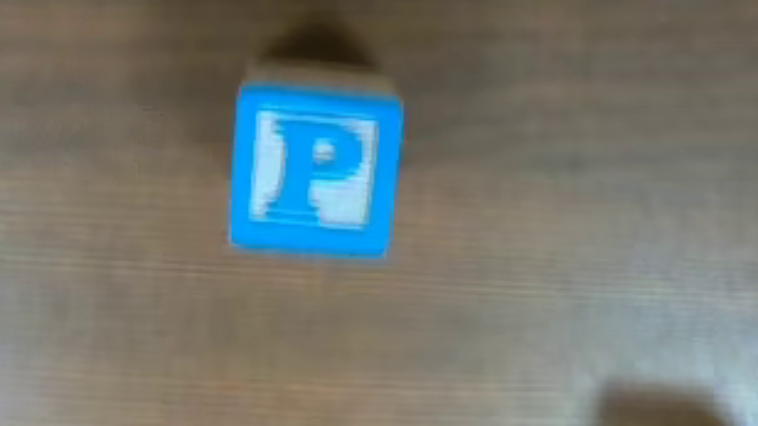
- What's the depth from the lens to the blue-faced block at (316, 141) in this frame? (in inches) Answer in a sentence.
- The range from the camera to the blue-faced block at (316, 141) is 5.8 in.
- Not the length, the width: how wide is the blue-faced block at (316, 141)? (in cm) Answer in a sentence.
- From the image, the width of the blue-faced block at (316, 141) is estimated at 3.0 cm.
